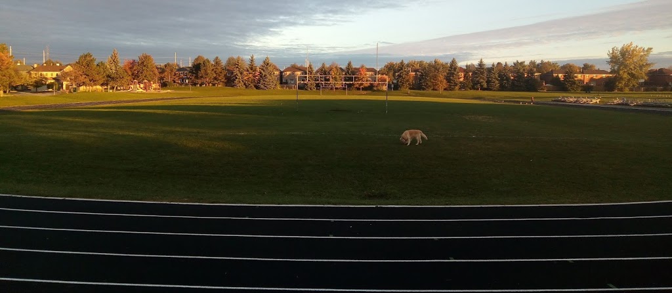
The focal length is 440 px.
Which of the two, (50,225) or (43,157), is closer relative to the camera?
(50,225)

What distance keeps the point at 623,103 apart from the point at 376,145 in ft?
183

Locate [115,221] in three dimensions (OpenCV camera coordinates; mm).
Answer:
(-5221, 1790, 10344)

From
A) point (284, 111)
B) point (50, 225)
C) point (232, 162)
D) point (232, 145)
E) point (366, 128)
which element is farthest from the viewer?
point (284, 111)

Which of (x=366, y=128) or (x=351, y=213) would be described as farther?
(x=366, y=128)

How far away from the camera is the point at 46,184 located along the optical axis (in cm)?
1398

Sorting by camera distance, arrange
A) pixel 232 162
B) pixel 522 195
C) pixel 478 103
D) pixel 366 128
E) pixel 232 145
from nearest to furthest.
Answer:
1. pixel 522 195
2. pixel 232 162
3. pixel 232 145
4. pixel 366 128
5. pixel 478 103

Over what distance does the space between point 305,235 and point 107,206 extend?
5.77 meters

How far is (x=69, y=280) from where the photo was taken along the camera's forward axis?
283 inches

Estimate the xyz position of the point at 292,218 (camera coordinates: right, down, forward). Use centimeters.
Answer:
(-108, 179, 1082)

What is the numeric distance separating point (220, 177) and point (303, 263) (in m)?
8.18

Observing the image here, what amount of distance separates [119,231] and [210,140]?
38.7 ft

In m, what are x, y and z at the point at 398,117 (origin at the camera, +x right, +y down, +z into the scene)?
(5.24, -2.47, 36.50)

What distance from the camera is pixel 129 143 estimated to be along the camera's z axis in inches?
799

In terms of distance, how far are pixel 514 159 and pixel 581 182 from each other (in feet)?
11.0

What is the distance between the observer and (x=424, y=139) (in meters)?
22.1

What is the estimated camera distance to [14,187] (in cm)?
1341

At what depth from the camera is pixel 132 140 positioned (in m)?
21.0

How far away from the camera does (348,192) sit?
547 inches

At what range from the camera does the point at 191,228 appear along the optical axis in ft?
32.7

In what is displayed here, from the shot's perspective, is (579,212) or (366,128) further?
(366,128)

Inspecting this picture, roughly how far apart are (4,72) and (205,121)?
47986mm

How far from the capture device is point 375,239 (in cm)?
935
